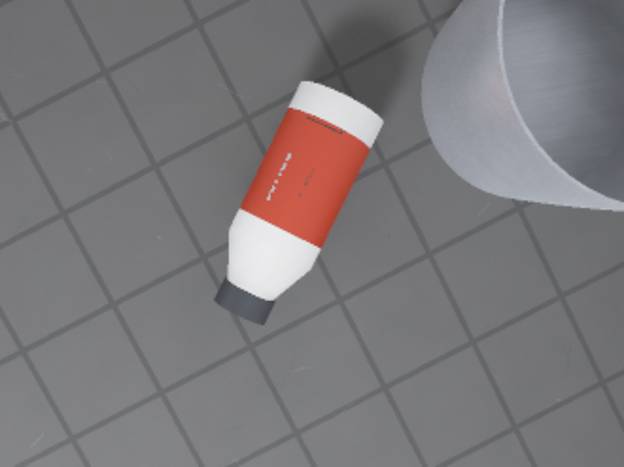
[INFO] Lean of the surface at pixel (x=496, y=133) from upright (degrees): 2
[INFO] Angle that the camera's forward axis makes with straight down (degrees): 5
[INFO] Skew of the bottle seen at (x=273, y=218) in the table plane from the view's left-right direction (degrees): 64
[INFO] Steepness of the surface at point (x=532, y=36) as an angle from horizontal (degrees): 0
